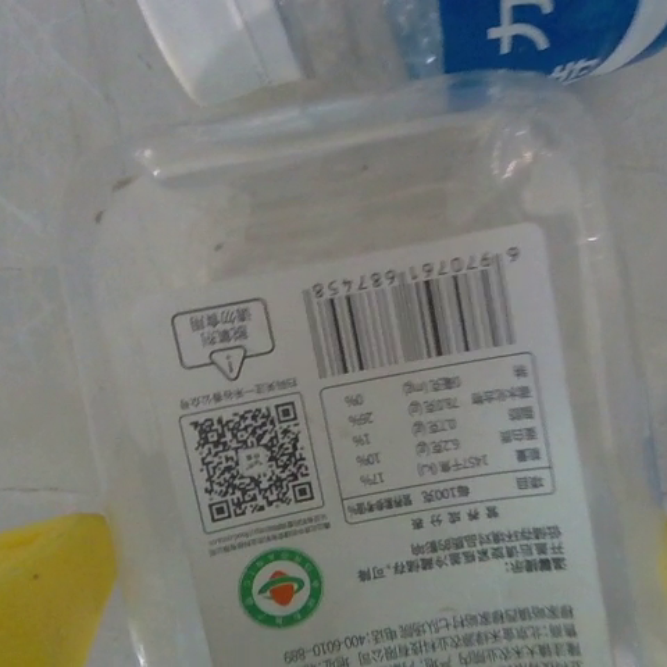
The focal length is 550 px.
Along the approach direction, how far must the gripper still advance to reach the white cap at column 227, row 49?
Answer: It's 2.8cm.
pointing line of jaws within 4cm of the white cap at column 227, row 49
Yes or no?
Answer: No
